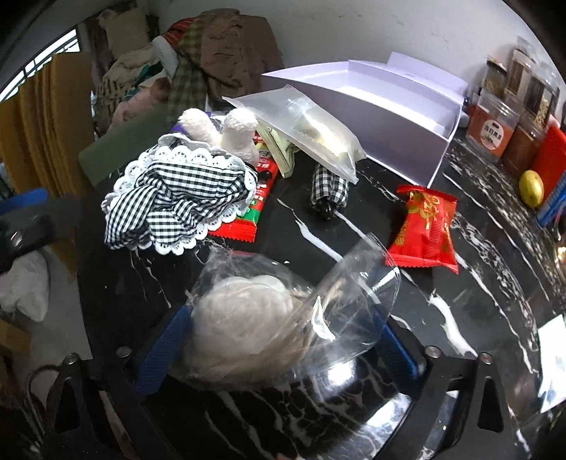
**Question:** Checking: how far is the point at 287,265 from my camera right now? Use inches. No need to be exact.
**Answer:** 5 in

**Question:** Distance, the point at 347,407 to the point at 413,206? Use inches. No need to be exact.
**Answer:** 5 in

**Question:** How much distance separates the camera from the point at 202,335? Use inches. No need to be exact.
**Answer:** 4 in

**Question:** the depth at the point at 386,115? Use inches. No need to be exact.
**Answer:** 6 in

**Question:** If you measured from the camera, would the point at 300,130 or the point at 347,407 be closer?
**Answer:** the point at 347,407

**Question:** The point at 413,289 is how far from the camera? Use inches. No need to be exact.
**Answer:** 5 in

